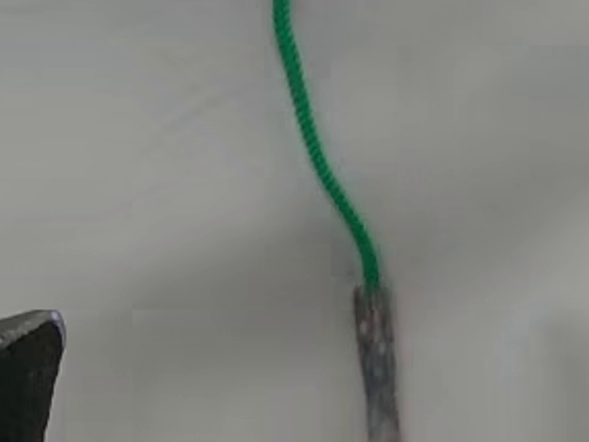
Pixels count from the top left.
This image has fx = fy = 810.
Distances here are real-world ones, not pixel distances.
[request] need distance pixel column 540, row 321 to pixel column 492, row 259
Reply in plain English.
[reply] The straight-line distance between pixel column 540, row 321 and pixel column 492, row 259 is 1.2 centimeters.
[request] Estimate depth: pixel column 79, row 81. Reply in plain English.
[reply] The distance between the lens and pixel column 79, row 81 is 12.7 centimeters.
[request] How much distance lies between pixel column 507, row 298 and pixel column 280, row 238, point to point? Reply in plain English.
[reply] Straight-line distance, pixel column 507, row 298 to pixel column 280, row 238: 3.6 centimeters.
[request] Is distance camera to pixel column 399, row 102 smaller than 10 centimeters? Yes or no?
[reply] no
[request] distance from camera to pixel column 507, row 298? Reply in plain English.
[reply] The range from the camera to pixel column 507, row 298 is 12.5 centimeters.
